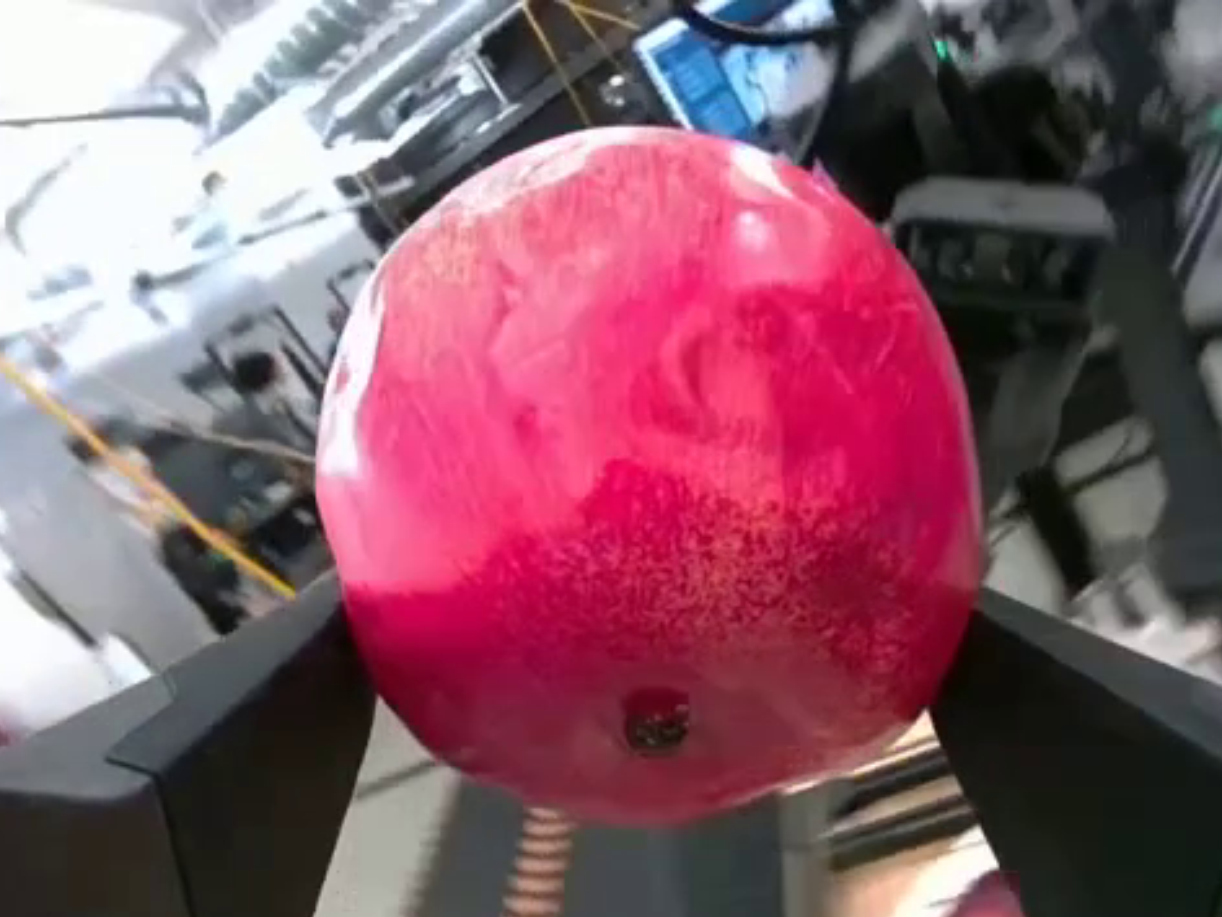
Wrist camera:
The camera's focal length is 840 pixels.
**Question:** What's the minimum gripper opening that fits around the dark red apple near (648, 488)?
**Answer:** 6.5 centimetres or so.

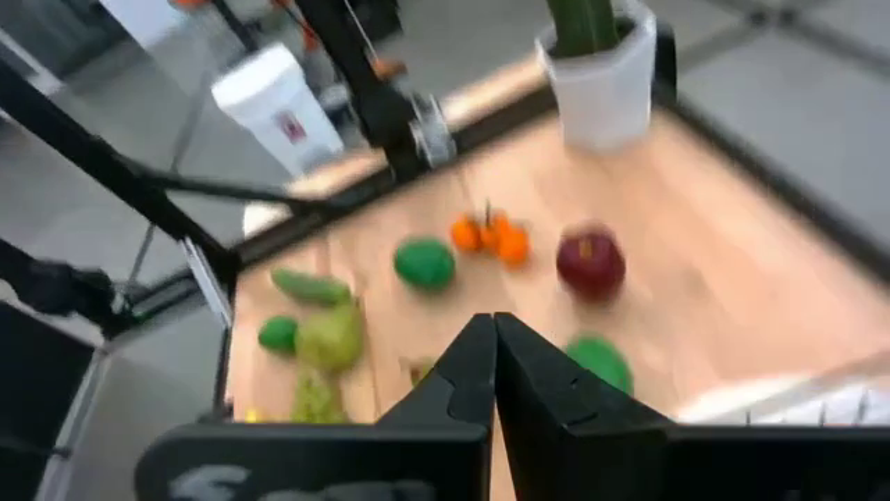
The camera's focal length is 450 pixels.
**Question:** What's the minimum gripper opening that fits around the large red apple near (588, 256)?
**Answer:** 6.1 centimetres or so.

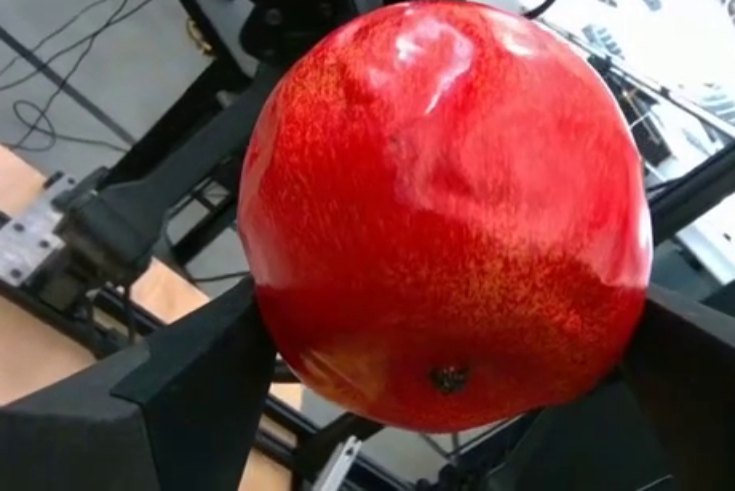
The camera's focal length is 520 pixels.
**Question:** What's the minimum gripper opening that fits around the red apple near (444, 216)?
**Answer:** 6.6 centimetres or so.

